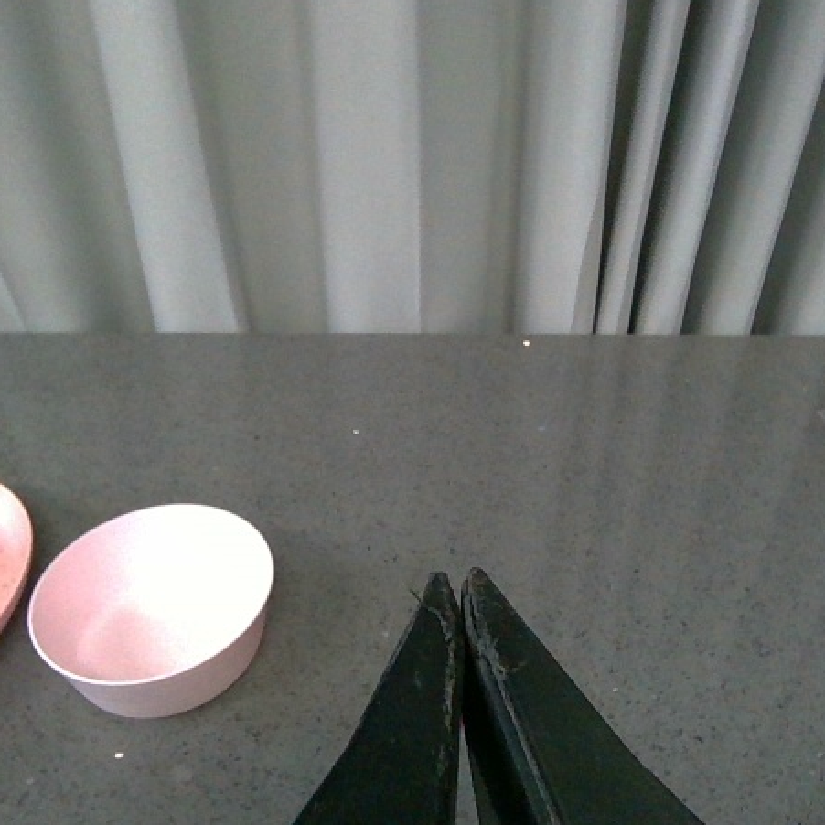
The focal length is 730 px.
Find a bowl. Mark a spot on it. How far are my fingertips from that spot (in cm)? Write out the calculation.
Where the fingertips would meet: at (456, 591), depth ≈ 10.0 cm
Bowl: at (149, 610), depth ≈ 40.6 cm
Forward = object depth - fingertip depth = 40.6 - 10.0 = 30.6 cm
Right of the fingertips ≈ -14.8 cm
Down from the fingertips ≈ 7.9 cm
Straight-line distance = √(forward² + right² + down²) = √(30.6² + (-14.8)² + 7.9²) = 34.9 cm
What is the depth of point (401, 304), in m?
0.68
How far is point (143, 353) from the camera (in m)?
0.68
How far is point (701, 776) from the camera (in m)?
0.33
